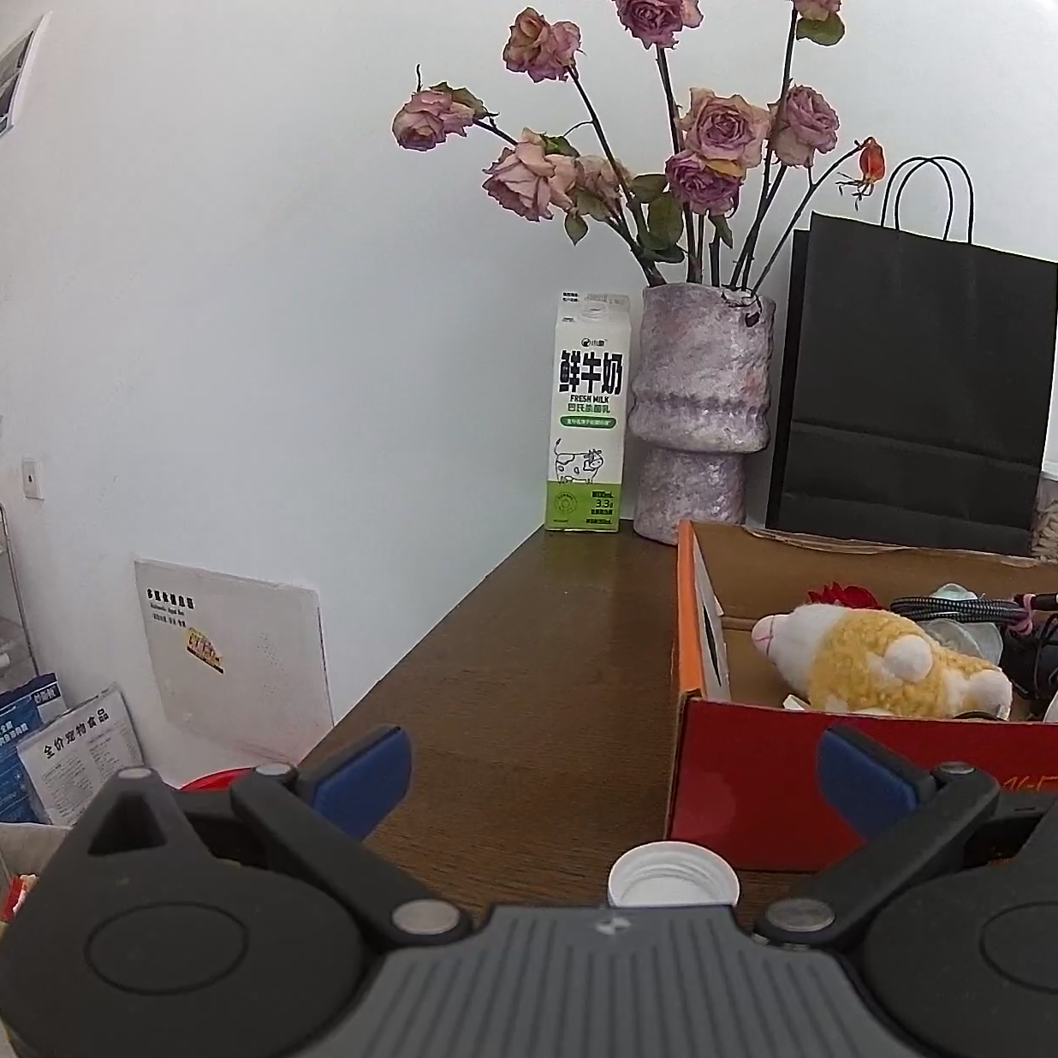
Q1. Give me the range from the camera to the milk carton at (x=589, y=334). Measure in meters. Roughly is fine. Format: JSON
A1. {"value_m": 0.58}

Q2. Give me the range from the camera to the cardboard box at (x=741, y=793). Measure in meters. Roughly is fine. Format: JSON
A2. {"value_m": 0.20}

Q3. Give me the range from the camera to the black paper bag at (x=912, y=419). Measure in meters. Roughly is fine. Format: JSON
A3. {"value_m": 0.53}

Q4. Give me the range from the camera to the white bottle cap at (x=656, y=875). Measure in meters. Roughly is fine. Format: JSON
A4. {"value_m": 0.19}

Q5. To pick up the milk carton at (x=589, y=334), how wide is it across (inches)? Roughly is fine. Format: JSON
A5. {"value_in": 3}

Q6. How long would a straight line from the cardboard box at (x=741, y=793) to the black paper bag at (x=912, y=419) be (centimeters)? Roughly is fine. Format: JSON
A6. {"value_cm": 46}

